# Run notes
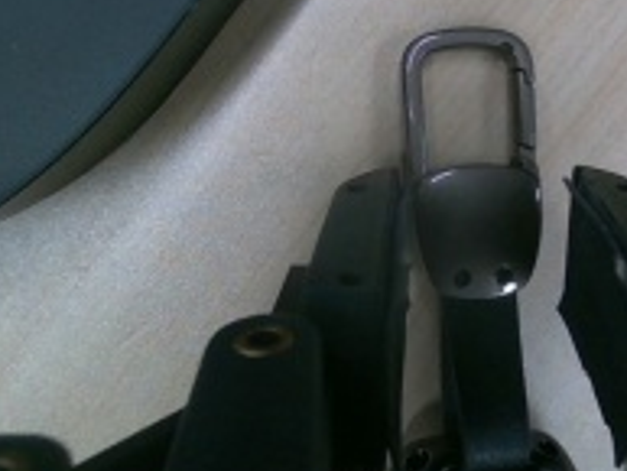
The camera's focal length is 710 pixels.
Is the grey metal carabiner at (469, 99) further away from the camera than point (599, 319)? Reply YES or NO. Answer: YES
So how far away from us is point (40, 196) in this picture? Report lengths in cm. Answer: 10.8 centimetres from the camera.
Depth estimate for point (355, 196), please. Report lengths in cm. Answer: 9.1 centimetres.
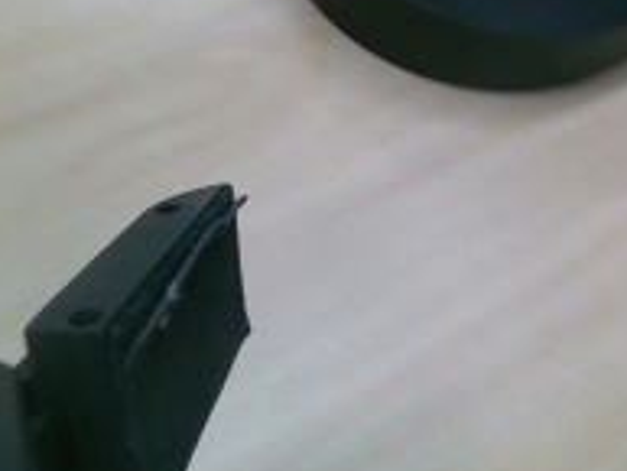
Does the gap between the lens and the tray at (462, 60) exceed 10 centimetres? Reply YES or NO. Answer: YES
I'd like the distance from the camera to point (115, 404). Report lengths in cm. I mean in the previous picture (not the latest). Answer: Around 12.2 centimetres.
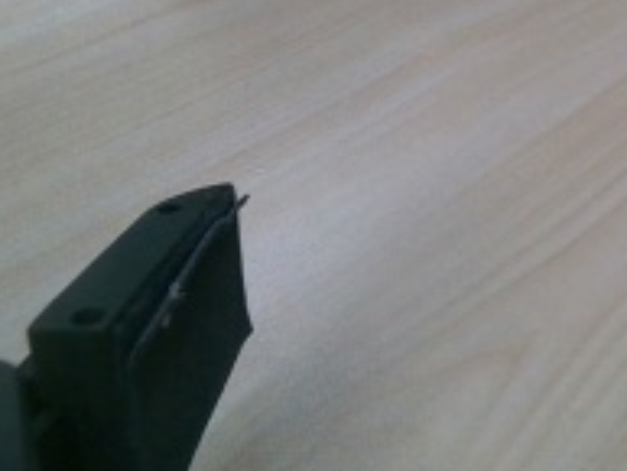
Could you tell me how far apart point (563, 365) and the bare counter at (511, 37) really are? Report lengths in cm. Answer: Around 9.8 centimetres, point to point.
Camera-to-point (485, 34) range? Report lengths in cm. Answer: I'd say 19.7 centimetres.
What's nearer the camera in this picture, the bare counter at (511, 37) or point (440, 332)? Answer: Point (440, 332) is closer to the camera.
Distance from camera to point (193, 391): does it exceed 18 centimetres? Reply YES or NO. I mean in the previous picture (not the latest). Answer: NO
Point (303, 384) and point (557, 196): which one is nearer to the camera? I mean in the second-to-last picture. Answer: point (303, 384)
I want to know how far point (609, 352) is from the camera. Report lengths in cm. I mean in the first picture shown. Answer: The depth is 8.1 centimetres.
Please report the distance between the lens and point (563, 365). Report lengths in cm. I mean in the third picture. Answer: I'd say 15.5 centimetres.
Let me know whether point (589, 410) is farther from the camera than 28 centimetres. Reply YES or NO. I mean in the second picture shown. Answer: NO
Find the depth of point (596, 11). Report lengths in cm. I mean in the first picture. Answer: Its depth is about 10.9 centimetres.
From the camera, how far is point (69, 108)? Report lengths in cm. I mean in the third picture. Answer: The depth is 16.8 centimetres.
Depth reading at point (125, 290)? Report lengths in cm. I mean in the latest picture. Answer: I'd estimate 7.5 centimetres.
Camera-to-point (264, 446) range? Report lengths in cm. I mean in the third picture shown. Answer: About 14.0 centimetres from the camera.
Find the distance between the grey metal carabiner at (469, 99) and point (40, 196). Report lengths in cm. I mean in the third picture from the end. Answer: Somewhere around 6.6 centimetres.
